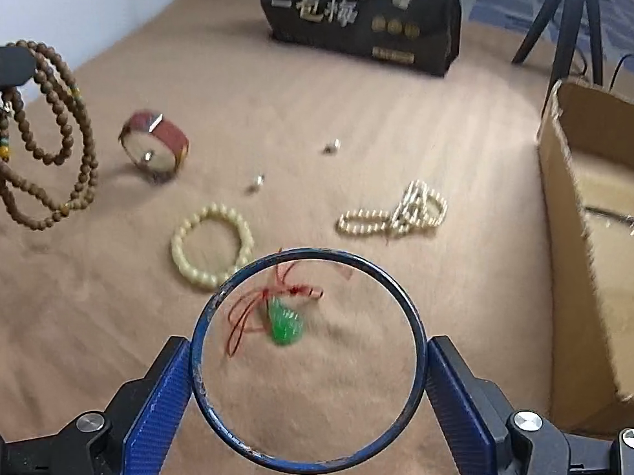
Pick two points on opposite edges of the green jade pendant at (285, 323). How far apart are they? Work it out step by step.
Actual size ≈ 2.3 cm
Edges: (283, 303), (288, 344)
Size in pixels = sqrt((288 - 283)^2 + (344 - 303)^2) = 41 px
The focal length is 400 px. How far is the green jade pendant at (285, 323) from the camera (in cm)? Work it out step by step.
Distance from the camera = focal length * actual size / size in pixels = 400 * 2.3 / 41 = 22.4 cm
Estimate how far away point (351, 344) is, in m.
0.204
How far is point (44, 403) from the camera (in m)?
0.186
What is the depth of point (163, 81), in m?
0.405
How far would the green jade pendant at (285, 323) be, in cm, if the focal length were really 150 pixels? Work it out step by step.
Distance from the camera = focal length * actual size / size in pixels = 150 * 2.3 / 41 = 8.4 cm
